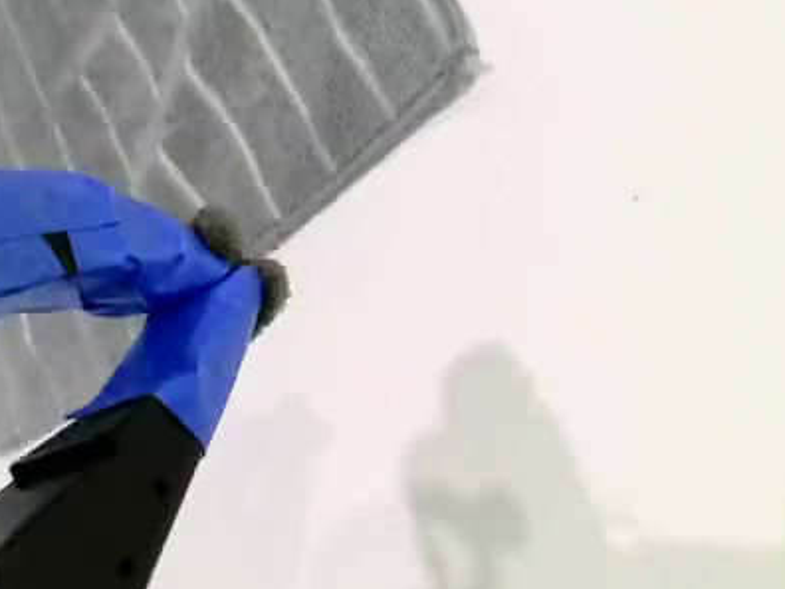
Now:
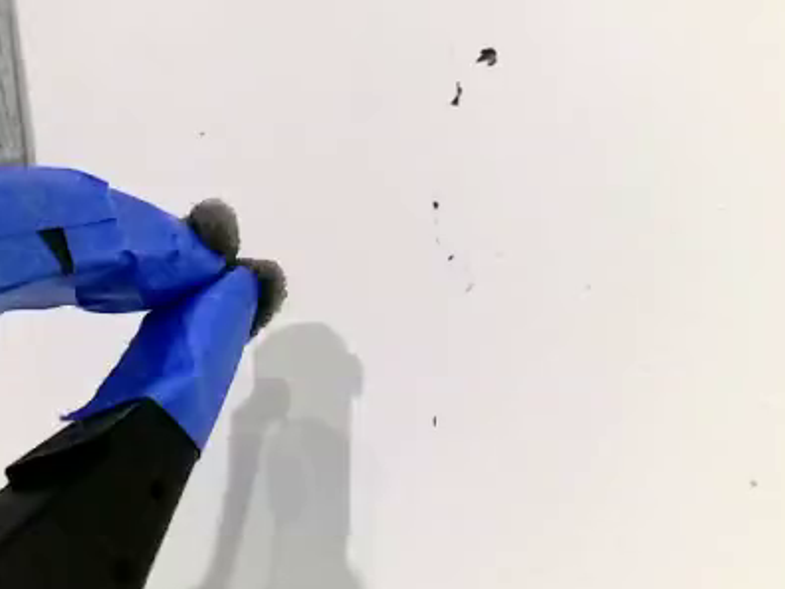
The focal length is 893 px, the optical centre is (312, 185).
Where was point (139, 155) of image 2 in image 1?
[582, 246]
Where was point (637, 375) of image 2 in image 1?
out of view
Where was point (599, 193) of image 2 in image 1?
out of view
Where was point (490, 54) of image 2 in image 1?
out of view
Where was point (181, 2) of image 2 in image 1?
[597, 87]
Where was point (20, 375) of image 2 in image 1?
[496, 439]
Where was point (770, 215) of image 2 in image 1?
out of view
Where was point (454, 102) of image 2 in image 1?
out of view
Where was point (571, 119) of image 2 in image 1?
out of view
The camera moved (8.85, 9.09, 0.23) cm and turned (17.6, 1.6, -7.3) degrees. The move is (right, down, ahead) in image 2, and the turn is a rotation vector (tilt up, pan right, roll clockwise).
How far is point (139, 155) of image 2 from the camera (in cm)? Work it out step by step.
Same point in image 1: (582, 246)
Lens distortion: small
With the camera's turn undone = (582, 246) rotated by (-17.6, -1.6, 7.3) degrees = (546, 570)
Disparity in y = 570 - 155 = 415 px
Pixels from centre = 570 - 185 = 385 px
Depth = (focal length × move down - pixels from centre × move ahead) / disparity = (893 × 9.09 - 385 × 0.23) / 415 = (8117.37 - 88.55) / 415 = 8028.82 / 415 = 19.3 cm
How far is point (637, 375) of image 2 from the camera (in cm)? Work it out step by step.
Same point in image 1: out of view, so can't triangulate
Estimated depth ≈ 12.5 cm
